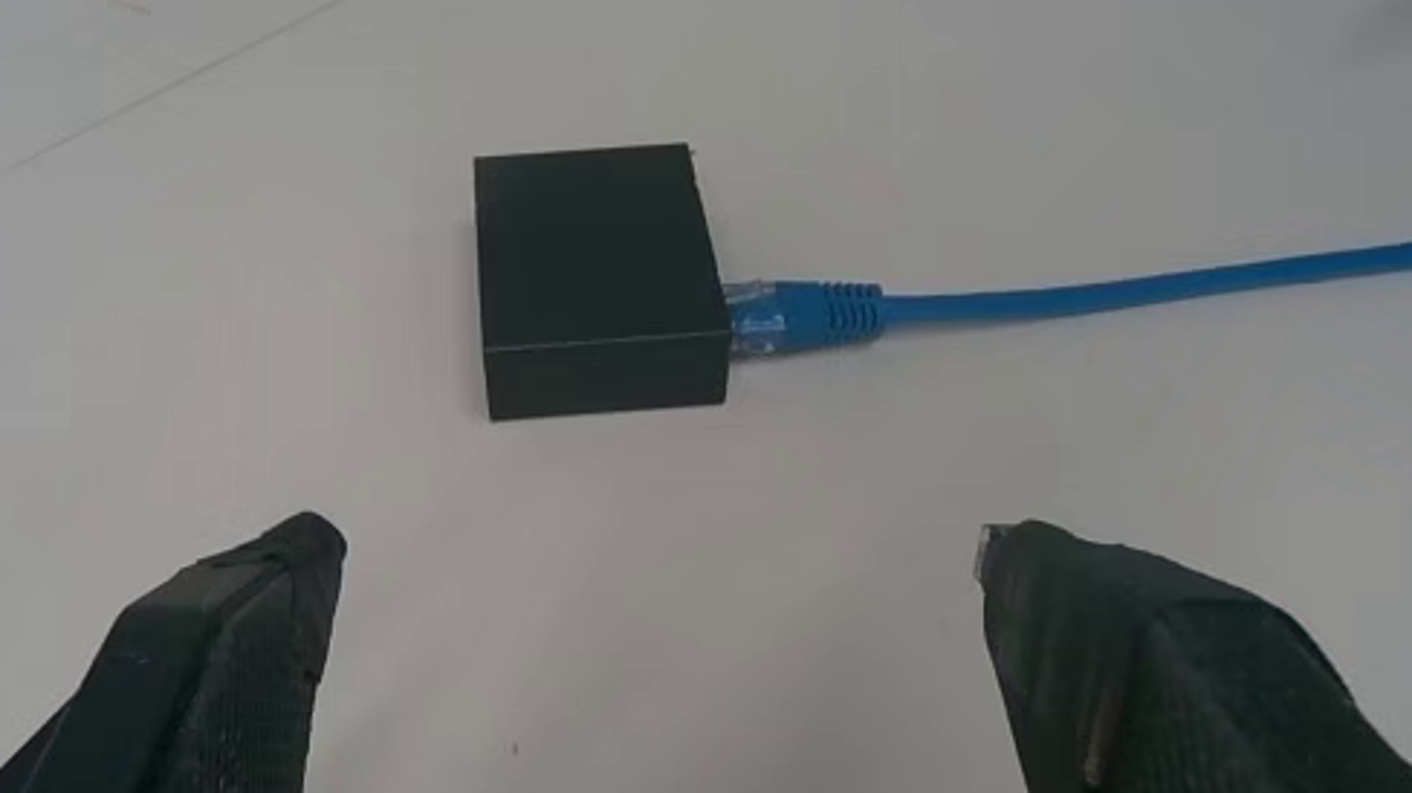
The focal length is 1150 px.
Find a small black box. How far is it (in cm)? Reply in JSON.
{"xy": [603, 305], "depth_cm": 21.3}
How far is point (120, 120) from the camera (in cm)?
29.7
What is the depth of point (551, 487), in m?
0.214
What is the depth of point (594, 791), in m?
0.172
